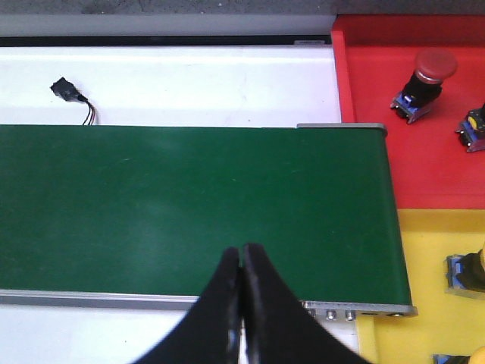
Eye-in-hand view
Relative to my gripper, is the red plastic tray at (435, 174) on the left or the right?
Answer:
right
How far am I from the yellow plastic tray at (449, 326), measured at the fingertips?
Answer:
roughly 266 millimetres
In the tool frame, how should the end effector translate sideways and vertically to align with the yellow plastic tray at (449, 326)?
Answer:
167 millimetres right, then 152 millimetres down
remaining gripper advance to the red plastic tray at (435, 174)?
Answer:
roughly 243 millimetres
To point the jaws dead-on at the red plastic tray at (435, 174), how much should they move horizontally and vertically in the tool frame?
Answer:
190 millimetres right, then 59 millimetres down
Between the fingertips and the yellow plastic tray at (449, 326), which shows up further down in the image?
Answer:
the yellow plastic tray at (449, 326)
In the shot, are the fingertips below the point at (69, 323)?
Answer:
no
